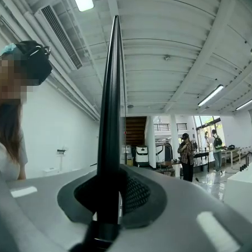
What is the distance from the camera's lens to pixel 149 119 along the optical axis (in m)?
3.671

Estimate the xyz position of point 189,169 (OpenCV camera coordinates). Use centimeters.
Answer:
(165.1, 109.9, 179.2)

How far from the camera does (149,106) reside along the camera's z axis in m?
3.201

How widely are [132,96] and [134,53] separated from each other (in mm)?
1384

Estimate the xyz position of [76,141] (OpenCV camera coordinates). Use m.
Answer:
(-1.523, 0.484, 2.306)

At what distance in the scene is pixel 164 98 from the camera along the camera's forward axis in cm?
265.2

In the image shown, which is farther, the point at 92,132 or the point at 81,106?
the point at 92,132

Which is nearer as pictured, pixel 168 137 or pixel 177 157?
pixel 177 157

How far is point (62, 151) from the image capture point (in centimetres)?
167.3

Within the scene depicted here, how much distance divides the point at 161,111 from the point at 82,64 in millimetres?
3154

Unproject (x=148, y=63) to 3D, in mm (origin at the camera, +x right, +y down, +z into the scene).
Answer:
(472, -1216, 1423)

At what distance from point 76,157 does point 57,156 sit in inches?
31.40

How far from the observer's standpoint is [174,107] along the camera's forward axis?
321.8cm

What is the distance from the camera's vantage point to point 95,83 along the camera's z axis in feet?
6.173

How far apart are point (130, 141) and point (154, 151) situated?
161.3cm

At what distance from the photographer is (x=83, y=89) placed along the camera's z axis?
6.721 ft

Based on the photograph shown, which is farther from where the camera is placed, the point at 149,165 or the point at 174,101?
the point at 149,165

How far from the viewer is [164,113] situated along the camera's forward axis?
129.75 inches

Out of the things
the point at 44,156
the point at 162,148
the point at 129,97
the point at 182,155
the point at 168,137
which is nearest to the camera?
the point at 44,156

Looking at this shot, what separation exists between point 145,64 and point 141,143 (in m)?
3.831

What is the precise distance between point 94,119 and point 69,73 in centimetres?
226.5

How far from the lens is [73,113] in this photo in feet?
7.391

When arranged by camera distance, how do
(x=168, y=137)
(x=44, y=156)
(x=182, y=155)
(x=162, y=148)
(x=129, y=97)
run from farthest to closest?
1. (x=168, y=137)
2. (x=162, y=148)
3. (x=129, y=97)
4. (x=182, y=155)
5. (x=44, y=156)
